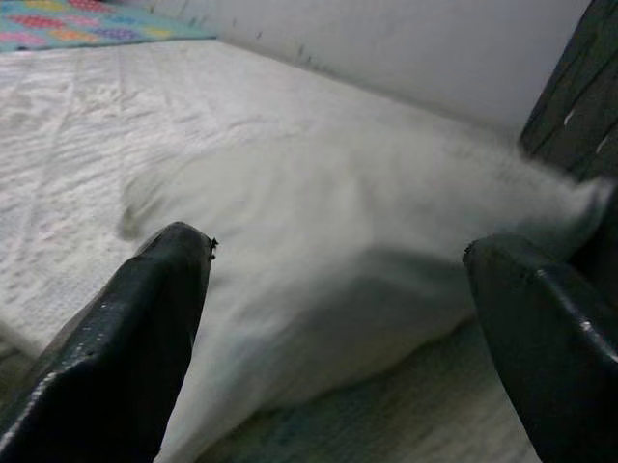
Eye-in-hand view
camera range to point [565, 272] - 7.3 cm.
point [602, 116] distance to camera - 65.1 cm.
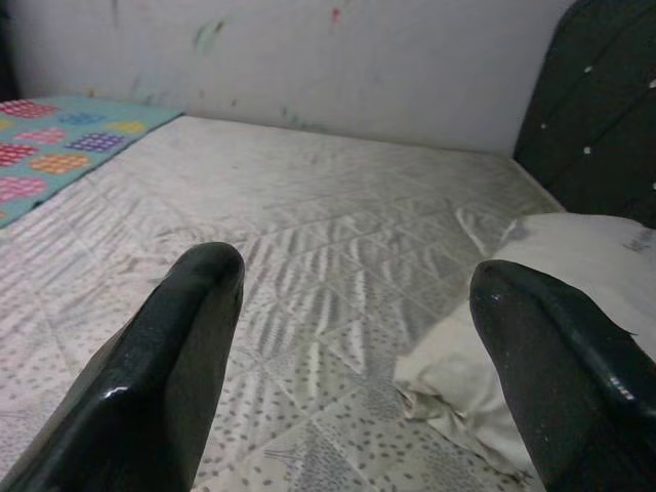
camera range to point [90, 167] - 99.1 cm.
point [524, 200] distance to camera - 113.7 cm.
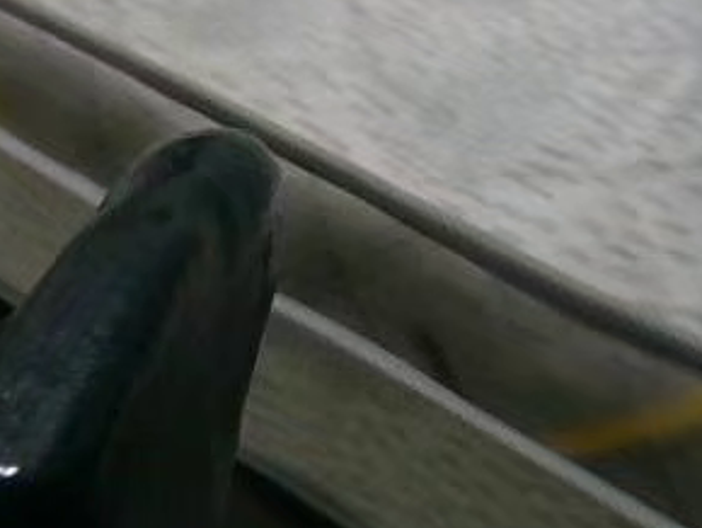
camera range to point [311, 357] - 43.7 cm.
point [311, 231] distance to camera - 42.2 cm.
